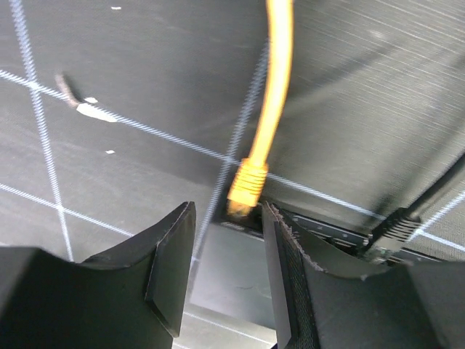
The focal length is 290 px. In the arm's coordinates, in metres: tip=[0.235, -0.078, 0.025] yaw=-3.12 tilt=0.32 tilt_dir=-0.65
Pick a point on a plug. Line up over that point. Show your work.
Plug: pixel (248, 186)
Going straight down, the gripper lands at: (228, 208)
Offset right in the picture ≈ 0.010 m
Offset up in the picture ≈ 0.020 m
Picture right, in the arm's axes = (cos(yaw), sin(yaw)) = (cos(-3.12), sin(-3.12)) = (-1.000, -0.022)
Picture up, in the arm's axes = (-sin(yaw), cos(yaw)) = (0.022, -1.000)
Move = offset right * picture right + offset up * picture up = 0.010 * (-1.000, -0.022) + 0.020 * (0.022, -1.000) = (-0.010, -0.020) m
Goal = tip + move = (0.235, -0.078) + (-0.010, -0.020) = (0.225, -0.098) m
Distance to move = sqrt((-0.010)^2 + (-0.020)^2) = 0.022 m
Lined up before the move (within 0.02 m)? 0.022 >= 0.02, so no
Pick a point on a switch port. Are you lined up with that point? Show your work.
Switch port: pixel (254, 219)
Going straight down, the gripper lands at: (228, 208)
Offset right in the picture ≈ 0.014 m
Offset up in the picture ≈ -0.005 m
Picture right, in the arm's axes = (cos(yaw), sin(yaw)) = (cos(-3.12), sin(-3.12)) = (-1.000, -0.022)
Picture up, in the arm's axes = (-sin(yaw), cos(yaw)) = (0.022, -1.000)
Move = offset right * picture right + offset up * picture up = 0.014 * (-1.000, -0.022) + (-0.005) * (0.022, -1.000) = (-0.014, 0.005) m
Goal = tip + move = (0.235, -0.078) + (-0.014, 0.005) = (0.221, -0.073) m
Distance to move = sqrt((-0.014)^2 + 0.005^2) = 0.015 m
Lined up (within 0.02 m)? 0.015 < 0.02, so yes
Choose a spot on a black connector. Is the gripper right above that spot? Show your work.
Black connector: pixel (396, 225)
Going straight down, the gripper lands at: (228, 208)
Offset right in the picture ≈ 0.080 m
Offset up in the picture ≈ 0.007 m (measured parallel to the ground, though from here the point appears below the landing spot)
Picture right, in the arm's axes = (cos(yaw), sin(yaw)) = (cos(-3.12), sin(-3.12)) = (-1.000, -0.022)
Picture up, in the arm's axes = (-sin(yaw), cos(yaw)) = (0.022, -1.000)
Move = offset right * picture right + offset up * picture up = 0.080 * (-1.000, -0.022) + 0.007 * (0.022, -1.000) = (-0.080, -0.009) m
Goal = tip + move = (0.235, -0.078) + (-0.080, -0.009) = (0.155, -0.087) m
Distance to move = sqrt((-0.080)^2 + (-0.009)^2) = 0.081 m
Lined up (within 0.02 m)? 0.081 >= 0.02, so no
